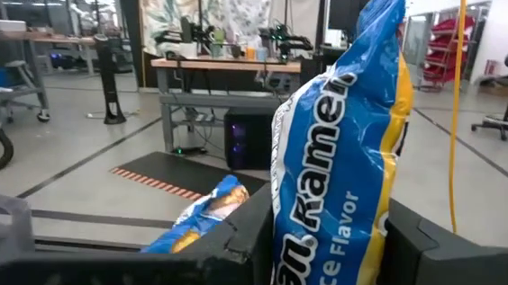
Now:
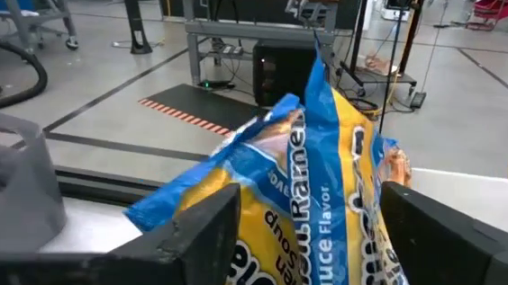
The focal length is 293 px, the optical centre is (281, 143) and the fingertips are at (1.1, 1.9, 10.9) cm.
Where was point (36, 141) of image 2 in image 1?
[22, 215]
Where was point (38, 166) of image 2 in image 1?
[21, 237]
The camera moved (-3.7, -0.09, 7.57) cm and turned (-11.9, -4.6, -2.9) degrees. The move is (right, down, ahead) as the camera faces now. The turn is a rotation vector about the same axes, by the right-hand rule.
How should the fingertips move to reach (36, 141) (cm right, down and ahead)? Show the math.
Match in image 1: (22, 215)
Lens distortion: small
With the camera's turn undone = (22, 215) rotated by (11.9, 4.6, 2.9) degrees = (65, 139)
Parallax in x = 65 - 36 = 29 px
Pixels from centre = 65 - 281 = -216 px
Depth = (focal length * move right - pixels from centre * move ahead) / parallax = (293 * (-3.7) - (-216) * 7.57) / 29 = (-1084.1 - (-1635.12)) / 29 = 551.02 / 29 = 19.0 cm
Right of the camera ≈ -16.1 cm
Down from the camera ≈ -0.2 cm
From the fingertips = (right, down, depth) - fingertips = (-16.1, -0.2, 19.0) - (1.1, 1.9, 10.9) = (-17.2, -2.1, 8.1) cm
Is that point where the fingertips would close? no
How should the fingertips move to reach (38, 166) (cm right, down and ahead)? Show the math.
Match in image 1: (21, 237)
Lens distortion: small
With the camera's turn undone = (21, 237) rotated by (11.9, 4.6, 2.9) degrees = (66, 158)
Parallax in x = 66 - 38 = 28 px
Pixels from centre = 66 - 281 = -215 px
Depth = (focal length * move right - pixels from centre * move ahead) / parallax = (293 * (-3.7) - (-215) * 7.57) / 28 = (-1084.1 - (-1627.55)) / 28 = 543.45 / 28 = 19.4 cm
Right of the camera ≈ -16.3 cm
Down from the camera ≈ 1.6 cm
From the fingertips = (right, down, depth) - fingertips = (-16.3, 1.6, 19.4) - (1.1, 1.9, 10.9) = (-17.4, -0.3, 8.5) cm
Is that point where the fingertips would close? no
